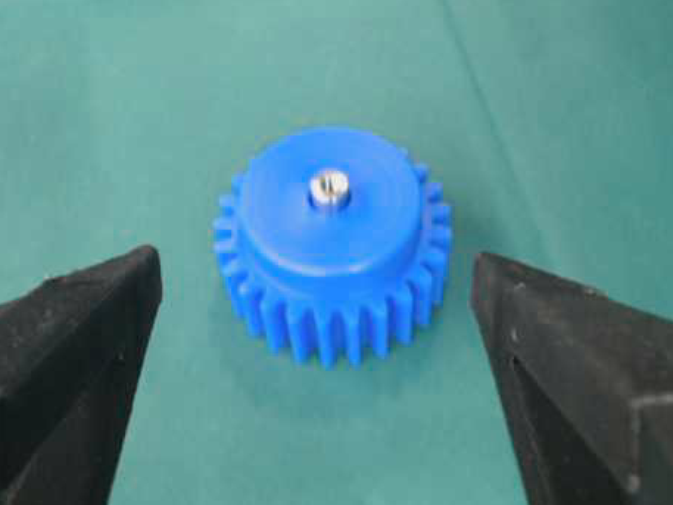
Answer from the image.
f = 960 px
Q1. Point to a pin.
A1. <329, 186>

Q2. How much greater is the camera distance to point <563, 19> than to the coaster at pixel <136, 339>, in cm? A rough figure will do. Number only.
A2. no coaster in this image

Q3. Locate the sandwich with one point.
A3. can't see any sandwich

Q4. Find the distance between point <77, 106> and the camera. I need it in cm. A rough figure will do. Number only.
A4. 39

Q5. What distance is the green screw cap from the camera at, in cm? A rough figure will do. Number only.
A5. not visible

